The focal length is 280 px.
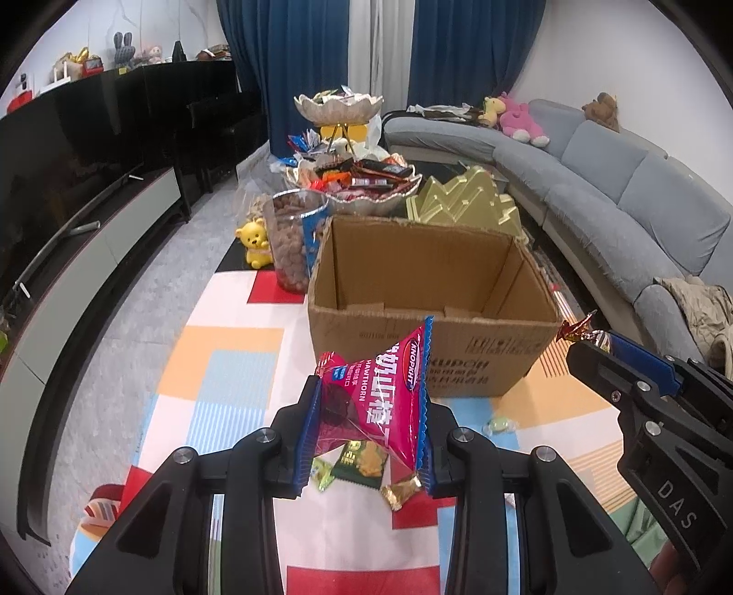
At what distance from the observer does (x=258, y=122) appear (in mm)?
1832

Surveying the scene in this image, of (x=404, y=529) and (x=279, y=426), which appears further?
(x=404, y=529)

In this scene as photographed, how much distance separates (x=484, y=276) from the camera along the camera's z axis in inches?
13.90

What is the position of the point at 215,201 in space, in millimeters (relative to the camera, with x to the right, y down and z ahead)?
(-1023, -758, 1653)

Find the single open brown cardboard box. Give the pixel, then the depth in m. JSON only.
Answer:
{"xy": [426, 293], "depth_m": 0.386}

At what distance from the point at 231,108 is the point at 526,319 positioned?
2185 mm

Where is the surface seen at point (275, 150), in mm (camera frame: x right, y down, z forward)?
(-807, -1470, 2187)

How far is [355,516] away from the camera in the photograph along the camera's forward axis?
0.746ft

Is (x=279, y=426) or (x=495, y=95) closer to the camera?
(x=279, y=426)

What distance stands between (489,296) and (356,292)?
19.3 centimetres

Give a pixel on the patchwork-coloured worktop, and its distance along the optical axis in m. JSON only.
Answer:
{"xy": [229, 366], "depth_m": 0.344}

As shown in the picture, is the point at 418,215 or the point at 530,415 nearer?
the point at 530,415

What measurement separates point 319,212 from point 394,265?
0.402 feet

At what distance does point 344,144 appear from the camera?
31.41 inches

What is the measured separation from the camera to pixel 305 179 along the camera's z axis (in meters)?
0.504

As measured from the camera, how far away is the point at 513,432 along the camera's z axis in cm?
28.6

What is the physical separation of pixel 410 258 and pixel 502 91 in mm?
2726

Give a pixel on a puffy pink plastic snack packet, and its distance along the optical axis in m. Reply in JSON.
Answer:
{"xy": [380, 403], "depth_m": 0.091}

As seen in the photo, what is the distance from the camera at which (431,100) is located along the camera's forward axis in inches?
77.41

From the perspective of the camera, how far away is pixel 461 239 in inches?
12.47
